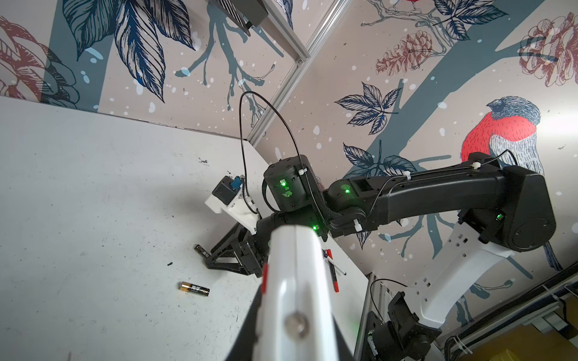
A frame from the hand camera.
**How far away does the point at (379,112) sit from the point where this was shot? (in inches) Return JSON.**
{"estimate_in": 28.1}

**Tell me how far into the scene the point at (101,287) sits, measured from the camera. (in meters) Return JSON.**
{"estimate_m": 0.248}

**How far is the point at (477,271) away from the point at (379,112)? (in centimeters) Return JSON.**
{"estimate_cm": 52.4}

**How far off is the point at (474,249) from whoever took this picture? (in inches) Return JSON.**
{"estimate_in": 12.8}

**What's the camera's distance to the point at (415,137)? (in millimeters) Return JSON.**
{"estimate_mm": 668}

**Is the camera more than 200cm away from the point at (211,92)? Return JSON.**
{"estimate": false}

